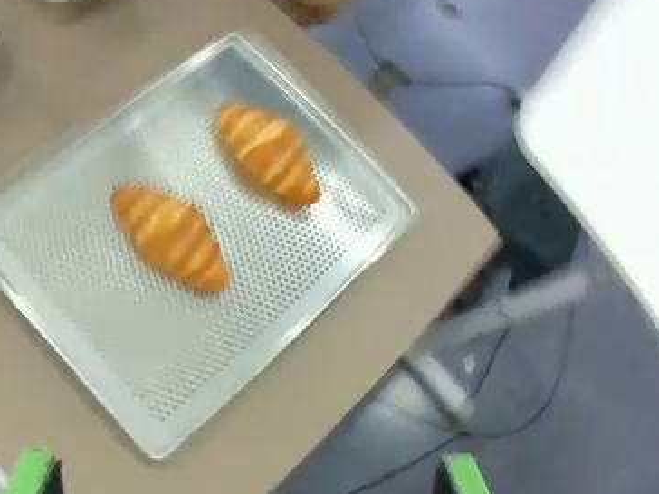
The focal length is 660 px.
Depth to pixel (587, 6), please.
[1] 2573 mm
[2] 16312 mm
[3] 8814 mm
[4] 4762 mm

1

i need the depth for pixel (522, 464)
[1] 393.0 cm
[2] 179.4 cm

2

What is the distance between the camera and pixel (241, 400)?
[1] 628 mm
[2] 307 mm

1

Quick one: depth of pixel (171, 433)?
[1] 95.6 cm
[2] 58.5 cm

2

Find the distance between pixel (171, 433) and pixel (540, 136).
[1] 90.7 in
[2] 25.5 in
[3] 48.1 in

2

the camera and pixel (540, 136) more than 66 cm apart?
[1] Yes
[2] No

1

